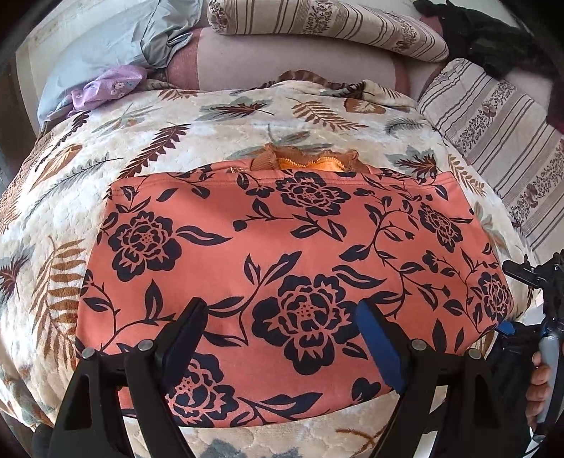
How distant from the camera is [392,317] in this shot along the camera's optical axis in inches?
5.42

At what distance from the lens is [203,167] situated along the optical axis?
0.249 m

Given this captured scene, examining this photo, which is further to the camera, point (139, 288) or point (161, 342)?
point (139, 288)

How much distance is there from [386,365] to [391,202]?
20.0 centimetres

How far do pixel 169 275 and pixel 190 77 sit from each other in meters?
0.568

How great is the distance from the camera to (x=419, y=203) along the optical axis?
242 millimetres

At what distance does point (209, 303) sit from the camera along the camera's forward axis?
0.141 metres

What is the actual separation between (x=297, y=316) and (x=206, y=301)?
0.210 feet

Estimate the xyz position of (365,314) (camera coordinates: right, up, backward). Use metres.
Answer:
(0.041, -0.041, -0.096)

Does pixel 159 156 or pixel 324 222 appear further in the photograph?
pixel 159 156

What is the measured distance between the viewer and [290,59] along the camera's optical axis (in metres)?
0.470

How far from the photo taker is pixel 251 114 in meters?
0.379

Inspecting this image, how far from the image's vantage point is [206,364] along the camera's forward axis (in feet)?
0.370

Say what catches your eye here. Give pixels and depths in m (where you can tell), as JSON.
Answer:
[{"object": "dark garment", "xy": [495, 43]}, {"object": "purple cloth", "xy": [106, 86]}, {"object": "grey cloth", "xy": [114, 43]}, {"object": "leaf-print blanket", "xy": [196, 139], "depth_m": 0.309}]

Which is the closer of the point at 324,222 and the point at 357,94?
the point at 324,222

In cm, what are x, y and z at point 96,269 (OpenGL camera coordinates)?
(-16.0, -3.2, -13.7)

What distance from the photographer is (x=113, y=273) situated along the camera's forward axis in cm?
13.9

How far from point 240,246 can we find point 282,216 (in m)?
0.048
